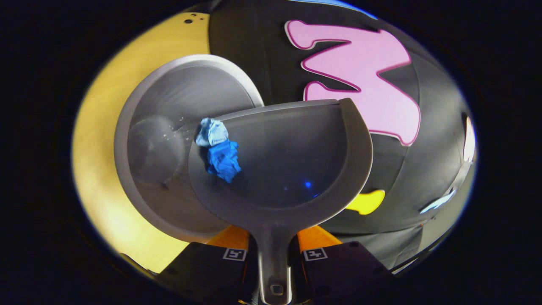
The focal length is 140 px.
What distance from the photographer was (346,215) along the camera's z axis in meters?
0.380

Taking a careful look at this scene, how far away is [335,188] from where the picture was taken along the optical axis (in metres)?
0.128

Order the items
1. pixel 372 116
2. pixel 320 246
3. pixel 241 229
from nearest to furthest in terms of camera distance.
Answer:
pixel 320 246 → pixel 241 229 → pixel 372 116

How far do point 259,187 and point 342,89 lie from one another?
0.255 meters

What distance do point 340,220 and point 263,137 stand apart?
18.62 inches

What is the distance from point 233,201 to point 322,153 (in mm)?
118

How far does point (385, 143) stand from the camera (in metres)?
0.218

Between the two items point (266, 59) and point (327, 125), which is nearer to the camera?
point (327, 125)

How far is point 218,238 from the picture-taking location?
8.2 cm

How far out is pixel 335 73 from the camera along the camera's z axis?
0.200 m

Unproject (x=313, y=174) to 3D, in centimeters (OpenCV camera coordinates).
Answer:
(4.6, 2.4, 14.3)

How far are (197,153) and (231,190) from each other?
0.214ft

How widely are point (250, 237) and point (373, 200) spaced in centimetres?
39.4

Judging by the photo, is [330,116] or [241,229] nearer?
[241,229]

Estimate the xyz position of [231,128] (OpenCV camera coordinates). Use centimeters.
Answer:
(-5.4, -4.2, 17.1)

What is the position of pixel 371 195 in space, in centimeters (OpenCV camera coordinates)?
(28.4, 12.7, 29.4)

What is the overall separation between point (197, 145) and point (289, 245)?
0.153 m

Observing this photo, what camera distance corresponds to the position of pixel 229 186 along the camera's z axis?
6.12 inches

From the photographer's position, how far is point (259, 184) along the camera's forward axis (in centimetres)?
15.3

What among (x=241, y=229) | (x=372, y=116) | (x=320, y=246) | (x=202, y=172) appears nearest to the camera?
(x=320, y=246)

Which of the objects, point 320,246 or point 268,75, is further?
point 268,75

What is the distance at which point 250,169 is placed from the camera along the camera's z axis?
159 millimetres

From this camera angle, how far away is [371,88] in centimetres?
17.5
